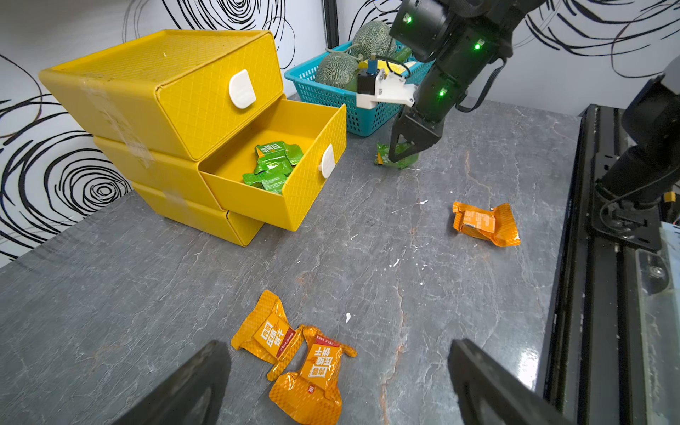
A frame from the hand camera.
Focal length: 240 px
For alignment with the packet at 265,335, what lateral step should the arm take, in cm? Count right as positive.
-8.1
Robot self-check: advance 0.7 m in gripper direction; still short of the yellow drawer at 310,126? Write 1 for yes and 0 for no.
0
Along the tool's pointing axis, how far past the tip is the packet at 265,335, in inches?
4.7
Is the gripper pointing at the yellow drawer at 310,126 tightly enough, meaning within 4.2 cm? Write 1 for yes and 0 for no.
0
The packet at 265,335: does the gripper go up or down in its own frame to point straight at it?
down
